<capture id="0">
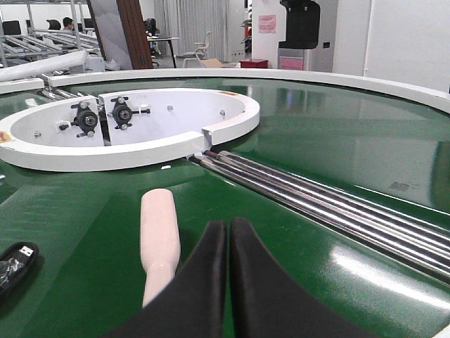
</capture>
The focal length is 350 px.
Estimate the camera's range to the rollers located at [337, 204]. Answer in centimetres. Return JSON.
{"result_cm": 49.8}
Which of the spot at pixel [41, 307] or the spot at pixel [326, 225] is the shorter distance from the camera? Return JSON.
{"result": "spot at pixel [41, 307]"}
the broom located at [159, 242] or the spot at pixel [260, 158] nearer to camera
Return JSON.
{"result": "broom located at [159, 242]"}
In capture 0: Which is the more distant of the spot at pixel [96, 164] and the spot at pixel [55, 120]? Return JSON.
{"result": "spot at pixel [55, 120]"}
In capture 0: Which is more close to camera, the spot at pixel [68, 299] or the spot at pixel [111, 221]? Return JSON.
{"result": "spot at pixel [68, 299]"}
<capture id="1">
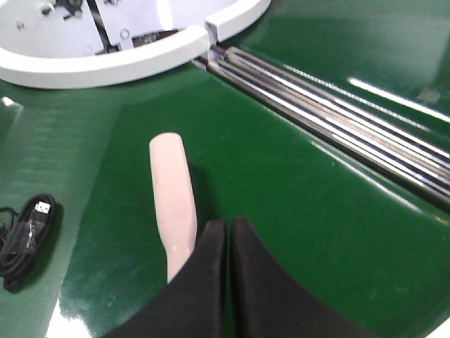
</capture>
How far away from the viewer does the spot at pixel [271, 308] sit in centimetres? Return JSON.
{"result_cm": 6.8}
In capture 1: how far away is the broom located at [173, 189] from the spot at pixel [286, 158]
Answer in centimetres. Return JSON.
{"result_cm": 16.1}
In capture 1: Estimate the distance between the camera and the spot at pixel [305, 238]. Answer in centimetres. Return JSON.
{"result_cm": 35.4}
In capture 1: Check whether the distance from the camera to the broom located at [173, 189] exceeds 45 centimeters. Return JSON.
{"result": false}
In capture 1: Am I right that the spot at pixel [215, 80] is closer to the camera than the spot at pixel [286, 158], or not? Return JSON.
{"result": false}
